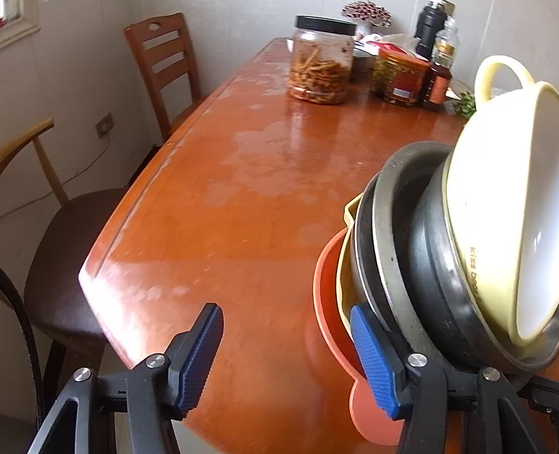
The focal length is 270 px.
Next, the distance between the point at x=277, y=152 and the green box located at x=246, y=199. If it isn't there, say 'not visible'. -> not visible
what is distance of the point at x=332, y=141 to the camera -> 30.0 centimeters
